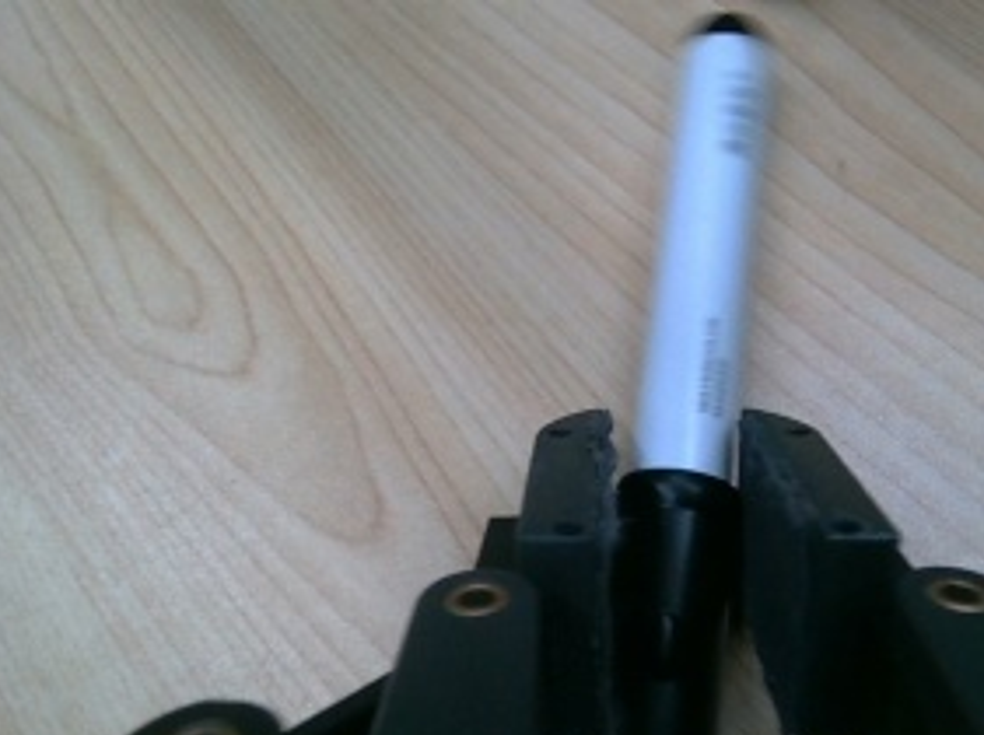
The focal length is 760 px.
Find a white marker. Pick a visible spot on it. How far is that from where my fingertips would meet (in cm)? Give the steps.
Where the fingertips would meet: pixel (668, 464), depth ~ 11.2 cm
White marker: pixel (705, 264), depth ~ 12.1 cm
Ahead = object depth - fingertip depth = 12.1 - 11.2 = 0.9 cm
Right of the fingertips ~ 0.7 cm
Down from the fingertips ~ -3.1 cm
Distance = sqrt(ahead**2 + right**2 + down**2) = sqrt(0.9**2 + 0.7**2 + (-3.1)**2) = 3.3 cm
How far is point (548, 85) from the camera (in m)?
0.147
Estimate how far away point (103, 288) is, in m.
0.129
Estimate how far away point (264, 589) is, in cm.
11.0
